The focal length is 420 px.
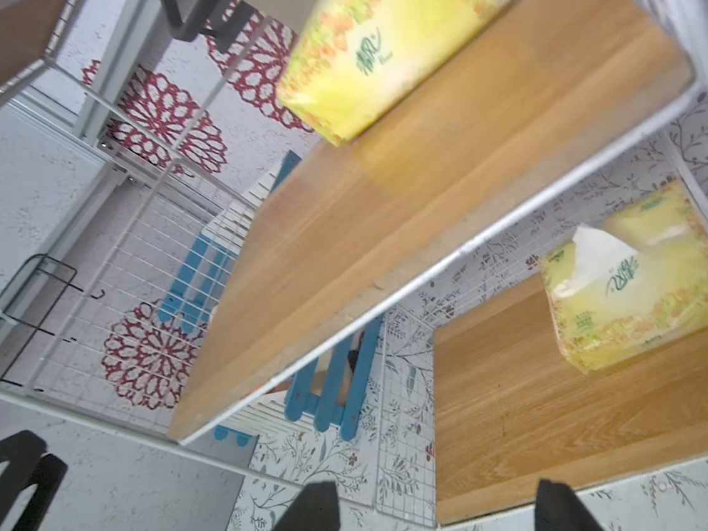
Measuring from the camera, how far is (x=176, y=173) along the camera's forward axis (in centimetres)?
82.9

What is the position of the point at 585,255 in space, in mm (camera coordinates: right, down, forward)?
(181, -8, 300)

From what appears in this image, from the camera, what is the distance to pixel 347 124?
0.247 meters

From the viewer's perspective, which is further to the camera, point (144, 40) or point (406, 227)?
point (144, 40)

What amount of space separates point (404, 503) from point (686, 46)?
0.434 m

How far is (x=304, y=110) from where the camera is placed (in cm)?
24.8

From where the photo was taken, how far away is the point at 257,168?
0.749m

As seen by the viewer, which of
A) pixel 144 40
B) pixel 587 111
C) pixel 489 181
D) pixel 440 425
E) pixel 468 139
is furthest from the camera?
pixel 144 40

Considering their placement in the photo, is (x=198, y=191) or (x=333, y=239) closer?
(x=333, y=239)

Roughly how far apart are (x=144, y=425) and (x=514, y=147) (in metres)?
0.773

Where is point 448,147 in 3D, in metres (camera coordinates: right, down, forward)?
(0.039, -0.044, 0.165)

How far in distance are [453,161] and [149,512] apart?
0.766 m

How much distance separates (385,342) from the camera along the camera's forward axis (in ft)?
1.899

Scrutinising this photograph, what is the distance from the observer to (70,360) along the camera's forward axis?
28.07 inches

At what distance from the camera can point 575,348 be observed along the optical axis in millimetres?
294

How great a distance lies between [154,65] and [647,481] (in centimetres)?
72.0

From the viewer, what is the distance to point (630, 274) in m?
0.265

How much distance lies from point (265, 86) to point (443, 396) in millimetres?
449

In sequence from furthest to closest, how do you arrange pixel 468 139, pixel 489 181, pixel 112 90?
pixel 112 90, pixel 468 139, pixel 489 181

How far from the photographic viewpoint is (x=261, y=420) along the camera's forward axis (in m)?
0.633

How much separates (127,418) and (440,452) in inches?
21.50

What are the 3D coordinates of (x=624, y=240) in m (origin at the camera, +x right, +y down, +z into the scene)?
(0.196, -0.017, 0.274)

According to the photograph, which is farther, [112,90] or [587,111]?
[112,90]
